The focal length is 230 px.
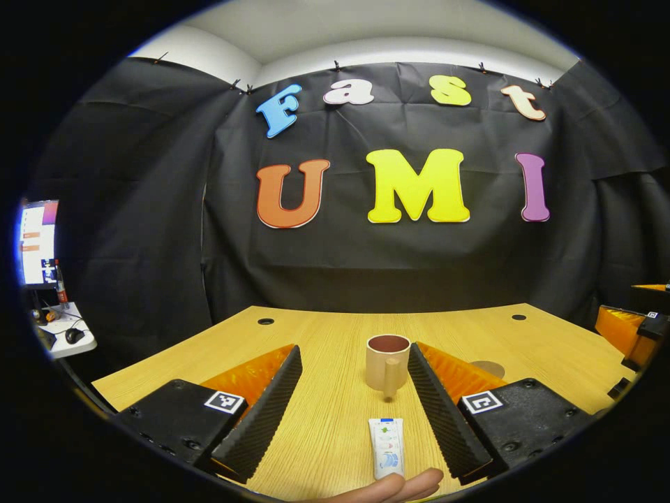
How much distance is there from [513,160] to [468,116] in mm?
280

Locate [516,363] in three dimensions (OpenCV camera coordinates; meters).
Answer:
(0.365, 0.265, 0.288)

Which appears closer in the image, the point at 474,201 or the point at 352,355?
the point at 352,355

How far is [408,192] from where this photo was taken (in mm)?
692

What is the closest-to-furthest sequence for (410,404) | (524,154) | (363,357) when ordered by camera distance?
(410,404) < (363,357) < (524,154)

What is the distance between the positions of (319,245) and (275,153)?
18.77 inches

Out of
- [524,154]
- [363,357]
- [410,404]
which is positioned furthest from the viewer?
[524,154]

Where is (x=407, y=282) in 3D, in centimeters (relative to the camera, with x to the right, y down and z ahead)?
(24.0, 11.7, 70.4)

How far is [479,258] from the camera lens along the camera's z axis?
2.087 feet

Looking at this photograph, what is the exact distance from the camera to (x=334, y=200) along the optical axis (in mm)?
766

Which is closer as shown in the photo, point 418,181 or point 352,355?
point 352,355

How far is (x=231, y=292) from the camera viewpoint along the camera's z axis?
2.714 feet

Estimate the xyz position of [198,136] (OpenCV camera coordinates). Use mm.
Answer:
(-623, -573, 726)

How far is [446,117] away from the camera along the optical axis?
25.80 inches

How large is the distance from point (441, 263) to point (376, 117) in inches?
26.77

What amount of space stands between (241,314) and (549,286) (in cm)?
114.4

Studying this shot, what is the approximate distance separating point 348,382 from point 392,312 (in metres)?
0.422

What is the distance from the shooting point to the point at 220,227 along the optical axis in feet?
2.655

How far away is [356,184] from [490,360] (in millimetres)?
719

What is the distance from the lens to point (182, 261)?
73.0cm

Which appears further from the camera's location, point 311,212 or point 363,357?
point 311,212

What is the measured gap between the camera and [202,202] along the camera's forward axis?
0.801 metres

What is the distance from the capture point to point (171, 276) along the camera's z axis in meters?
0.684
